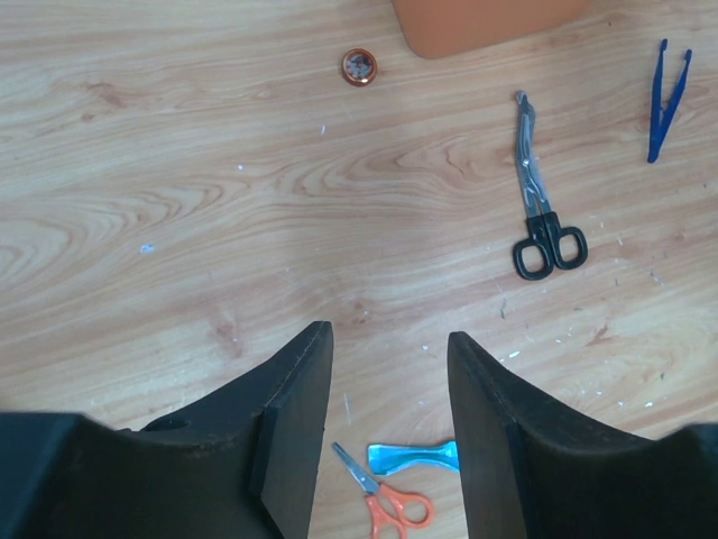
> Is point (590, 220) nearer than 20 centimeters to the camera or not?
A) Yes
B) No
B
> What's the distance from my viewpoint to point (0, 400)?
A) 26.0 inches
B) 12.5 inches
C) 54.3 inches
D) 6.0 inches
B
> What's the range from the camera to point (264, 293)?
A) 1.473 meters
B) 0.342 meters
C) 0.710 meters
B
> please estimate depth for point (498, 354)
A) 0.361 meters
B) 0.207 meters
A
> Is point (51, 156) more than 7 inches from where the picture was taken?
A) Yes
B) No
A
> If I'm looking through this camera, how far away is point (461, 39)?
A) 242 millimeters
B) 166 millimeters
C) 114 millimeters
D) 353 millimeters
D
